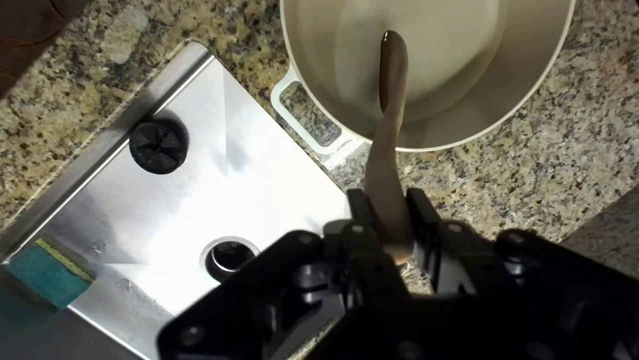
Q: Point [68, 60] and the steel sink @ [199, 164]: which of them is farther from the lens?
A: I'd go with the steel sink @ [199, 164].
Q: How far away does the sponge @ [50, 273] sit from the point where this was shot?
A: I'd estimate 61.1cm.
Q: Roughly how far is the steel sink @ [199, 164] from the sponge @ [50, 273] in the actual scene?
A: About 31.1cm, straight-line.
Q: depth from camera for point [577, 28]
A: 42.2cm or so.
Q: Let me know the depth of point [203, 263].
A: Estimated at 66.1cm.
Q: Depth-wise, point [36, 53] or point [2, 154]: which comes first?
A: Point [2, 154] is in front.
